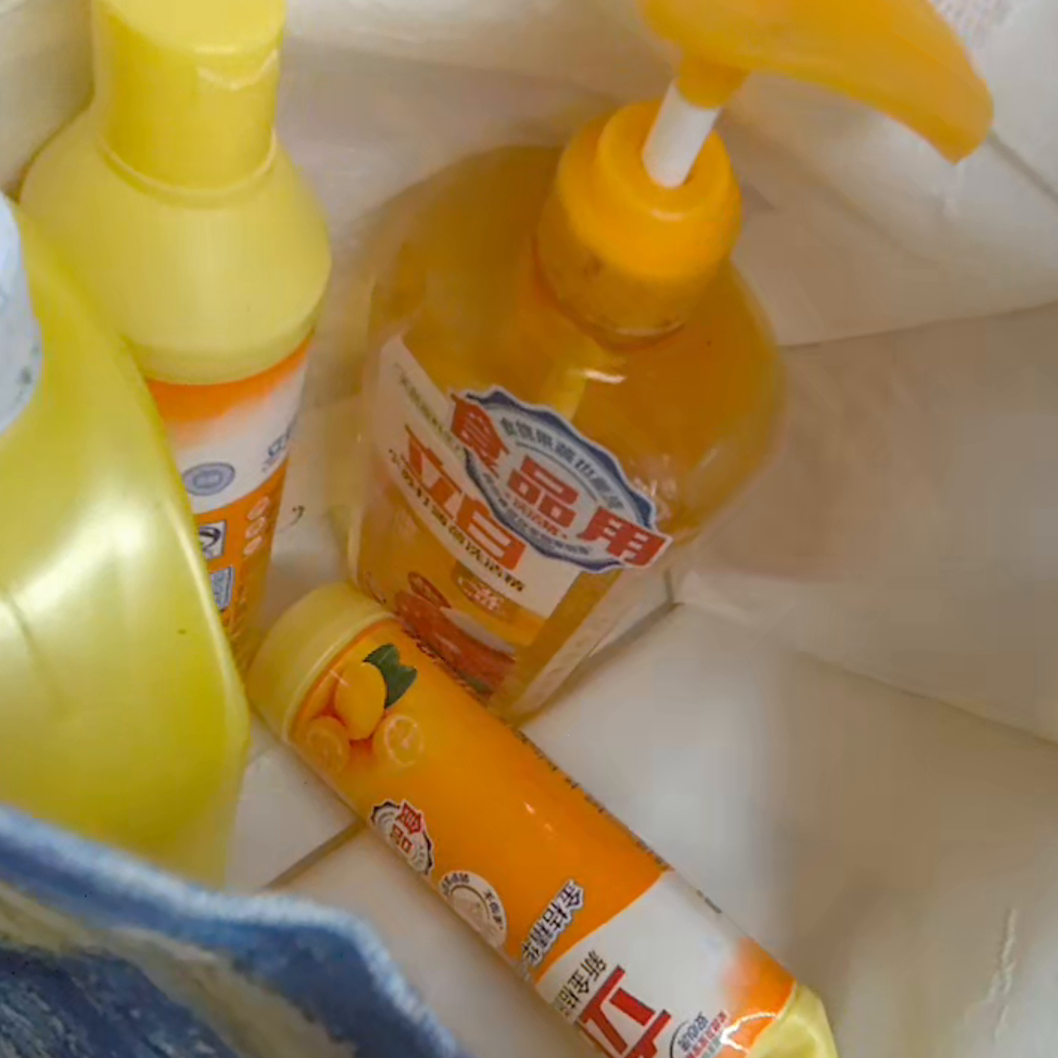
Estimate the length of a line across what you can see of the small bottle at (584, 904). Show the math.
True size ≈ 5.0 cm
Endpoints: (520, 975), (641, 843)
Size in the image = sqrt((641 - 520)^2 + (975 - 843)^2) = 179 px
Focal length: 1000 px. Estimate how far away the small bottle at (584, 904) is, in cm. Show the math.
Distance from the camera = focal length * true size / size in the image = 1000 * 5.0 / 179 = 27.9 cm
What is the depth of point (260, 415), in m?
0.192
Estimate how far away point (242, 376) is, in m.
0.177
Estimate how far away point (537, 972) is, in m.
0.290
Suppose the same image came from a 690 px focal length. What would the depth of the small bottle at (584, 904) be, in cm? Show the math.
Distance from the camera = focal length * true size / size in the image = 690 * 5.0 / 179 = 19.3 cm
